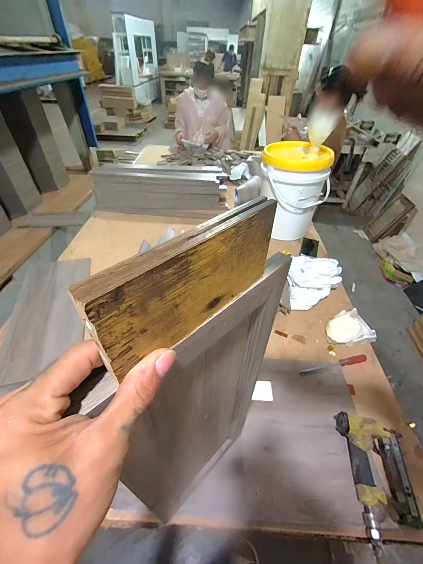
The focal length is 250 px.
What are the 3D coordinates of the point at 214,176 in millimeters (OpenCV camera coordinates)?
(17, -620, 1453)

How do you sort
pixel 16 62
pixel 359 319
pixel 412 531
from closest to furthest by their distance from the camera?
pixel 412 531 < pixel 359 319 < pixel 16 62

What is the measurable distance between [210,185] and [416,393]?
1811 millimetres

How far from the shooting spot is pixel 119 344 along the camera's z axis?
136mm

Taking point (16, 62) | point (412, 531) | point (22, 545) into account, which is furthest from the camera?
point (16, 62)

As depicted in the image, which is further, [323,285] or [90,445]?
[323,285]

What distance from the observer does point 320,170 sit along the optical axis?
3.508 ft

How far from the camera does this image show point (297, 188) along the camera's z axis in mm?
1055

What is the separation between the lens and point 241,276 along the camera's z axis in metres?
0.207

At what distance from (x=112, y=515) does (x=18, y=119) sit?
2.603 meters

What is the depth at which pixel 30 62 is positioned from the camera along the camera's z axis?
1.916 meters

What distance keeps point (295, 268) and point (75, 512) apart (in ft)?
3.086

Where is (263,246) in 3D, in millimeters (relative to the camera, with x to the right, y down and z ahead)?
(44, -30, 209)

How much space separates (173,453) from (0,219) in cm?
228.6

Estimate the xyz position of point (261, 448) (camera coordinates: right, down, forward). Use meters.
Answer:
(0.119, 0.398, 0.595)

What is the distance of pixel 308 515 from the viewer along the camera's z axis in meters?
0.516

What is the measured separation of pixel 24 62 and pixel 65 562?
285.9cm

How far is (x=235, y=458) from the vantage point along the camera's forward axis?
0.581 metres

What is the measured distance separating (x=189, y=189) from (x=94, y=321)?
1.444 m

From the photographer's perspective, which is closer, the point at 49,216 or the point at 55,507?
the point at 55,507

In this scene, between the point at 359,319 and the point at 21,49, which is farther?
the point at 21,49

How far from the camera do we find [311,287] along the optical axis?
94.2 cm

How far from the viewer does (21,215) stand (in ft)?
6.739
